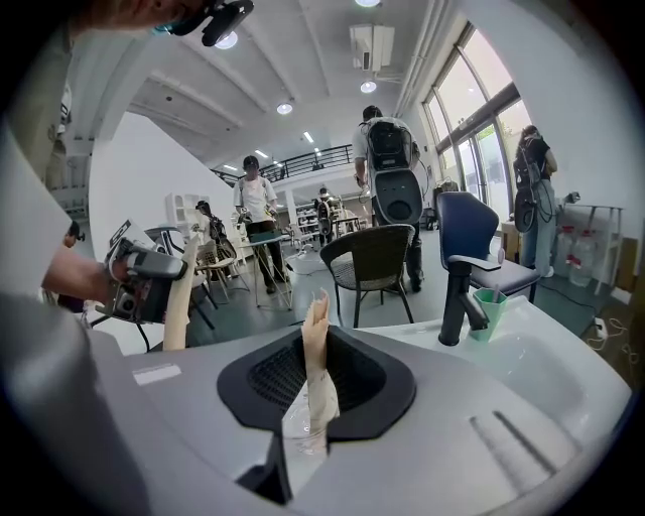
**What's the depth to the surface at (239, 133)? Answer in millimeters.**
4937 mm

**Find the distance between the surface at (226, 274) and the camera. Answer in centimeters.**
250.9 cm

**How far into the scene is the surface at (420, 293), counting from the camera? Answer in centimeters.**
127.7 cm

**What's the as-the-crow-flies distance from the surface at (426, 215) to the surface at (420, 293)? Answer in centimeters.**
390.5 cm

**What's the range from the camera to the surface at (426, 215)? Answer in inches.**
160.8 in

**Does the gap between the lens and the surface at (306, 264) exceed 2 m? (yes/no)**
yes

